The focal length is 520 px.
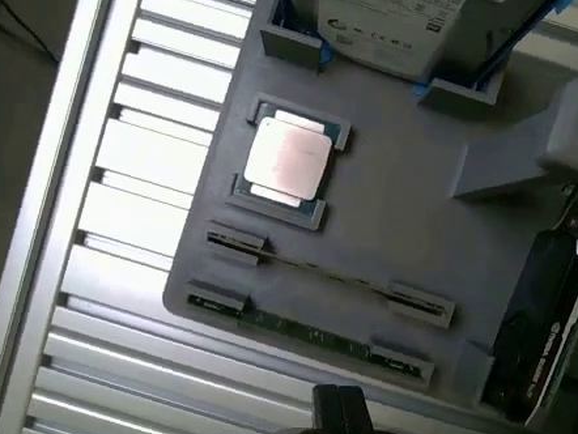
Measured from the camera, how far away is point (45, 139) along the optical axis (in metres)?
0.318

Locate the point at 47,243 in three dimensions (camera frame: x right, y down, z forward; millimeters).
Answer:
(-151, 17, 322)

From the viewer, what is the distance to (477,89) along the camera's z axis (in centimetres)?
27.6

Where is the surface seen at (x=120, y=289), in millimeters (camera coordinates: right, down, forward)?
(-103, 45, 315)

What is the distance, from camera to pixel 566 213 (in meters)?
0.253

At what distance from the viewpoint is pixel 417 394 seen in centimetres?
30.2

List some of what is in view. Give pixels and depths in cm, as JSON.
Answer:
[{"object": "processor", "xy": [288, 158], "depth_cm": 29.0}, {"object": "ram", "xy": [305, 332], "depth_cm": 30.0}]

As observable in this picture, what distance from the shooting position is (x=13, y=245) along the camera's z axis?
1.036ft

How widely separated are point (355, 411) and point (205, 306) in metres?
0.166

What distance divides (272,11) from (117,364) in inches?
8.82

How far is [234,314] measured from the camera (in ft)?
0.942

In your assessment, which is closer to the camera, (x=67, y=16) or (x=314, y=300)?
(x=314, y=300)

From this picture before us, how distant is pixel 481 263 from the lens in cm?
29.7

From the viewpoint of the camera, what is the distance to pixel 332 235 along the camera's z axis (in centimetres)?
30.2

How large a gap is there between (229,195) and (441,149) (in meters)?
0.125

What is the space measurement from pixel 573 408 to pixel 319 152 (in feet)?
0.707

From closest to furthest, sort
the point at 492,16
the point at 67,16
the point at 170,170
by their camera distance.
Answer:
the point at 492,16 → the point at 170,170 → the point at 67,16

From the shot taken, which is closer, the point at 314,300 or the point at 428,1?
the point at 428,1
